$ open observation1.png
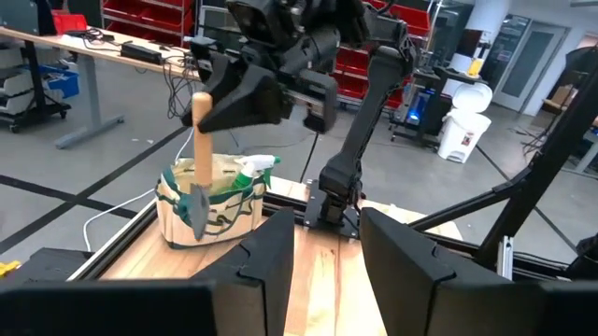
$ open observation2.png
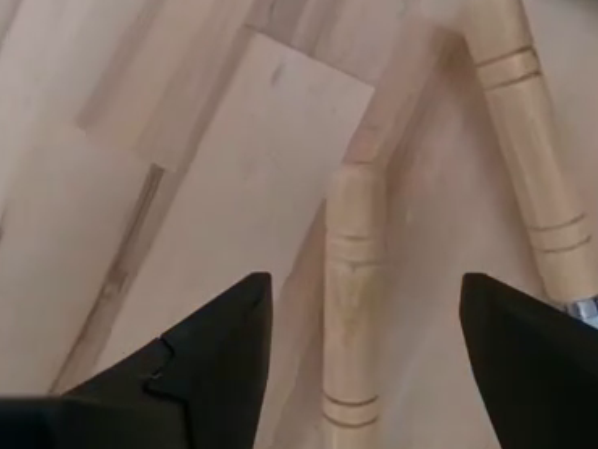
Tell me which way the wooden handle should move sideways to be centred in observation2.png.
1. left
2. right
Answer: 1
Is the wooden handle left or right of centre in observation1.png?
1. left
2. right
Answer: 1
